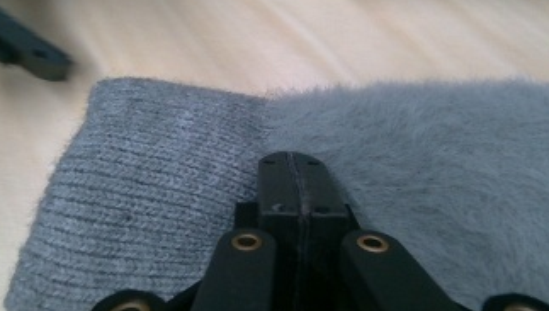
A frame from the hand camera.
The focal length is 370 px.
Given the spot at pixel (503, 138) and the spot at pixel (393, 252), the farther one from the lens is the spot at pixel (503, 138).
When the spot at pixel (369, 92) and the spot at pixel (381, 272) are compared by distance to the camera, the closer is the spot at pixel (381, 272).
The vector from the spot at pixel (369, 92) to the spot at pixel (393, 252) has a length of 3.0in.
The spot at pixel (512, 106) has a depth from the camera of 4.8in.
